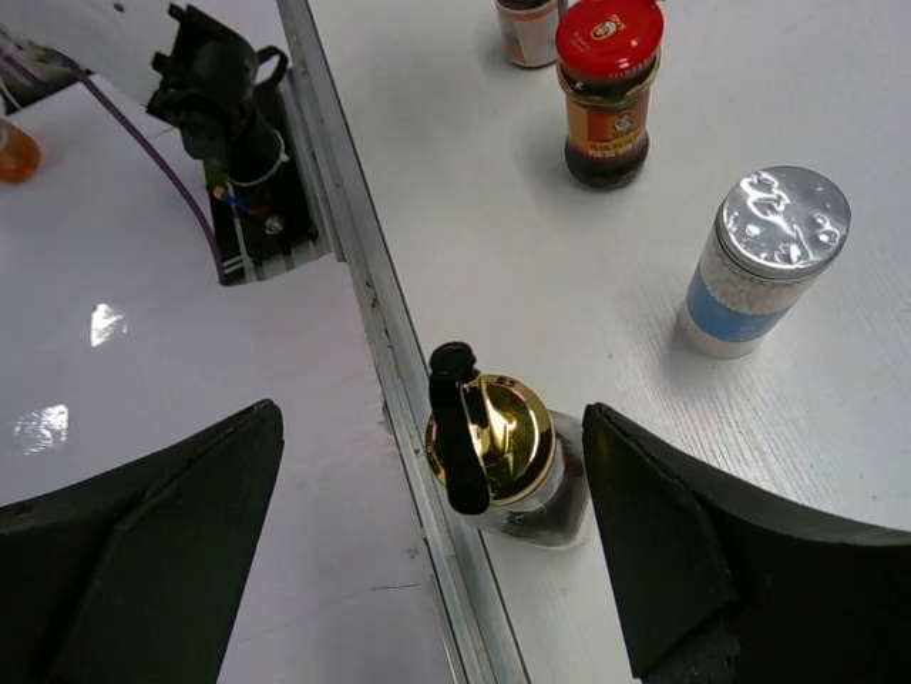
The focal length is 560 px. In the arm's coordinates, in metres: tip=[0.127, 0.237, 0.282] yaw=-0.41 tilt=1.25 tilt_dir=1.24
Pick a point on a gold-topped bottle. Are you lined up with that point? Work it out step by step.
Gold-topped bottle: pixel (498, 445)
Spot straight below the gripper: (531, 501)
Offset right in the picture ≈ 0.017 m, after correcting for the viewing angle (in raw pixels, the point is left of the landing spot)
Offset up in the picture ≈ -0.009 m, after correcting for the viewing angle (in raw pixels, the point is above the landing spot)
Picture right, in the arm's axes = (cos(yaw), sin(yaw)) = (cos(-0.41), sin(-0.41)) = (0.917, -0.399)
Picture up, in the arm's axes = (-sin(yaw), cos(yaw)) = (0.399, 0.917)
Move = offset right · picture right + offset up · picture up = 0.017 · (0.917, -0.399) + (-0.009) · (0.399, 0.917) = (0.012, -0.015) m
New position = tip + move = (0.127, 0.237) + (0.012, -0.015) = (0.139, 0.222) m
Distance to move = √(0.012² + (-0.015)²) = 0.019 m
Lined up (within 0.02 m)? 0.019 < 0.02, so yes
